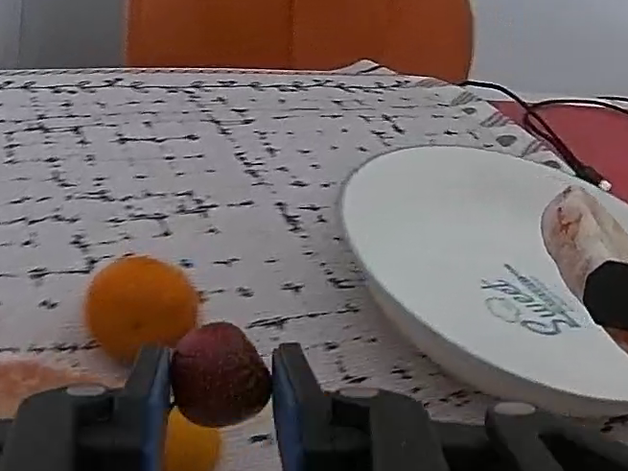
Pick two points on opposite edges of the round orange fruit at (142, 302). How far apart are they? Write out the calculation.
Actual size: about 4.2 cm
Edges: (92, 335), (185, 275)
Size in the image = sqrt((185 - 92)^2 + (335 - 275)^2) = 111 px
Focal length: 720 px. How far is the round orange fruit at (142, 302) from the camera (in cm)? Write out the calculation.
Distance from the camera = focal length * actual size / size in the image = 720 * 4.2 / 111 = 27.2 cm
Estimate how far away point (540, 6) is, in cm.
112.5
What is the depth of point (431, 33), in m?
0.875
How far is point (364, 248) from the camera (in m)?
0.311
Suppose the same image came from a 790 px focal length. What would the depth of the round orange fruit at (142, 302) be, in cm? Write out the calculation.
Distance from the camera = focal length * actual size / size in the image = 790 * 4.2 / 111 = 29.9 cm
